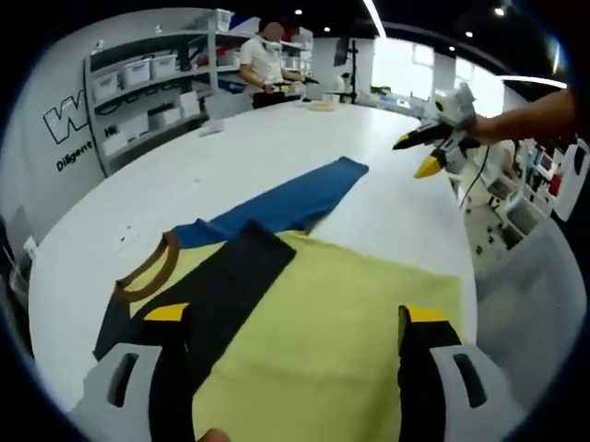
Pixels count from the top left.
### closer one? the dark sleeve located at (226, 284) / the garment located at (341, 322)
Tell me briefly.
That would be the garment.

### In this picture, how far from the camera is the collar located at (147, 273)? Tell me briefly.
Somewhere near 21.1 centimetres.

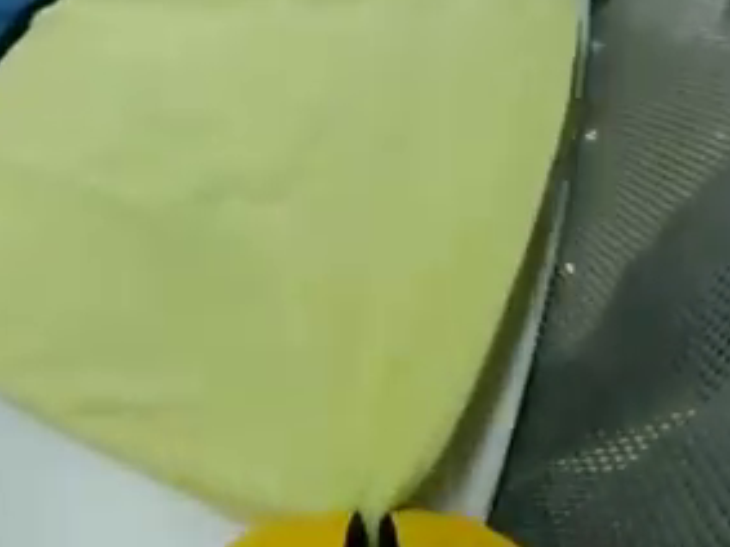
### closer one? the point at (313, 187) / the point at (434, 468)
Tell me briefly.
That would be the point at (434, 468).

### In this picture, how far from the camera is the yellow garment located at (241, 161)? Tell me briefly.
Somewhere near 17.6 centimetres.

